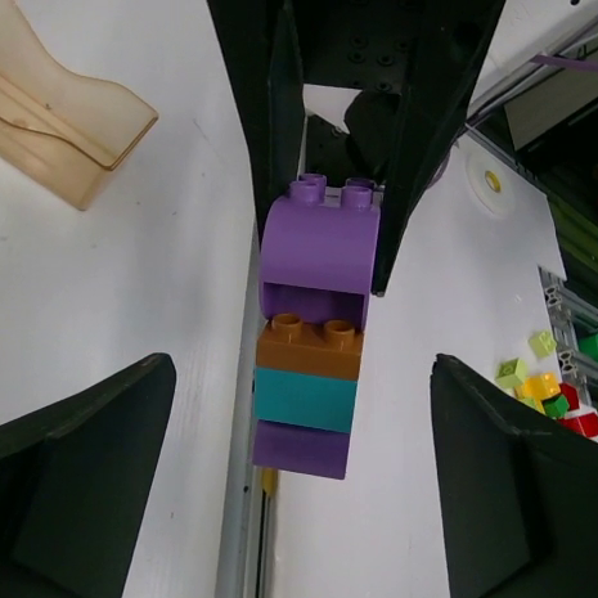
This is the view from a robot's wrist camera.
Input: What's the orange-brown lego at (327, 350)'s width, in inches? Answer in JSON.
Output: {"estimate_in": 0.6}
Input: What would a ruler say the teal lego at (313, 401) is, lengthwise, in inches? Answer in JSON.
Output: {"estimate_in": 1.2}
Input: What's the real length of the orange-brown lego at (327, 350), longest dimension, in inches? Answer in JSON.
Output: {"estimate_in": 1.2}
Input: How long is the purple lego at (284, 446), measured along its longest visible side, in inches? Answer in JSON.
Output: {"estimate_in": 1.2}
